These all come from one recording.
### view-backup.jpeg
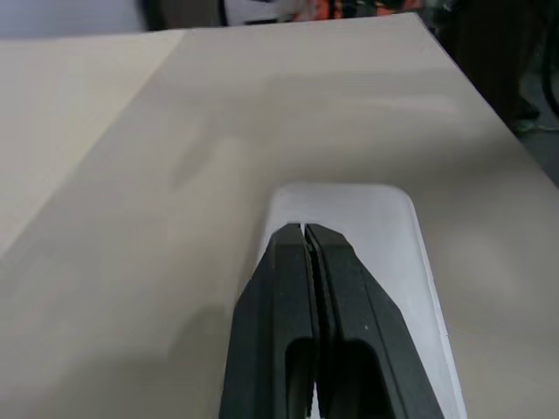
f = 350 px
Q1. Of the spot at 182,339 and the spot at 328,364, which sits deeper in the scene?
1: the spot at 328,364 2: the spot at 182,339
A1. 2: the spot at 182,339

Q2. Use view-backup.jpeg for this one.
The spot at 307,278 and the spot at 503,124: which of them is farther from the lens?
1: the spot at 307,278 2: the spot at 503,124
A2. 2: the spot at 503,124

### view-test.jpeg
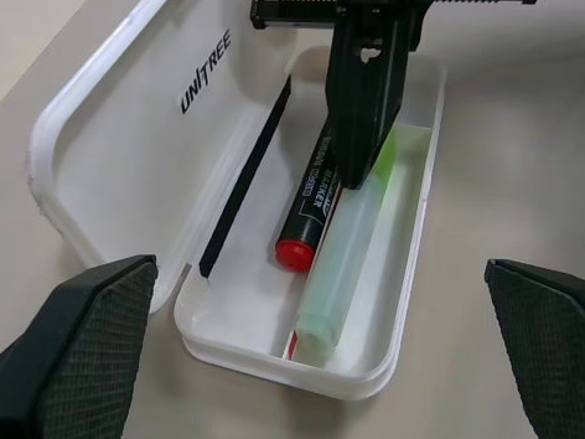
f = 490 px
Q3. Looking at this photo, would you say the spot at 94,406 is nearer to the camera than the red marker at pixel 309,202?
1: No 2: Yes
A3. 2: Yes

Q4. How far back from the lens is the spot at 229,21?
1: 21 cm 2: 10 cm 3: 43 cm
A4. 1: 21 cm

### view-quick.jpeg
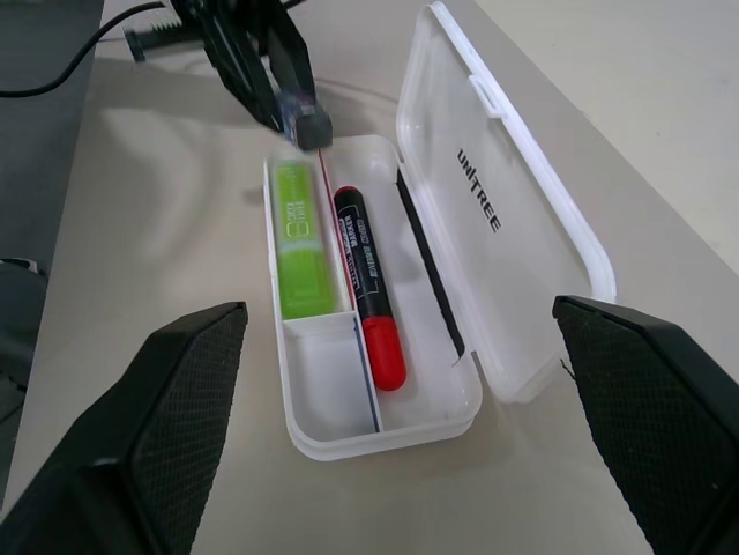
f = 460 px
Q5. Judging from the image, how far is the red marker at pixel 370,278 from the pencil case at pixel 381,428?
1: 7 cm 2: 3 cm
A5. 1: 7 cm

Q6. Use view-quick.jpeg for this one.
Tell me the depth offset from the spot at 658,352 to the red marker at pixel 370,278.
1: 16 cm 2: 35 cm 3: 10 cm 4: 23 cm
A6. 1: 16 cm

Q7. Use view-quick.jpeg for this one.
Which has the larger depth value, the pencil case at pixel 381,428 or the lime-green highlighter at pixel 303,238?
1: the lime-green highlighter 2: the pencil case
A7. 1: the lime-green highlighter

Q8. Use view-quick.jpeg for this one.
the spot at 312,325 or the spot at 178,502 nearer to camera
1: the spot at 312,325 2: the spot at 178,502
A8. 2: the spot at 178,502

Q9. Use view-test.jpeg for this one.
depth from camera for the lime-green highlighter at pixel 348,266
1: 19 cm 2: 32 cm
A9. 1: 19 cm

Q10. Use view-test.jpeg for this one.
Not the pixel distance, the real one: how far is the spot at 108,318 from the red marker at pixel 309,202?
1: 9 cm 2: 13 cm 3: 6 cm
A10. 2: 13 cm

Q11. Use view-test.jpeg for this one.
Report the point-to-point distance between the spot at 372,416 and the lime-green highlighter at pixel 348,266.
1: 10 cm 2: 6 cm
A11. 2: 6 cm

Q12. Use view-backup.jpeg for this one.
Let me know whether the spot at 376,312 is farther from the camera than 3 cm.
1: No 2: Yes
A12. 2: Yes

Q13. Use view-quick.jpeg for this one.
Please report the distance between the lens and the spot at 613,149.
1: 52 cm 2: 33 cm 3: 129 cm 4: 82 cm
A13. 2: 33 cm

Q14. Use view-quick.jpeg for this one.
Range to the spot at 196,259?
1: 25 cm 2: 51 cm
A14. 1: 25 cm

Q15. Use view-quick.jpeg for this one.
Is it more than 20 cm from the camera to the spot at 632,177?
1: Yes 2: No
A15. 1: Yes

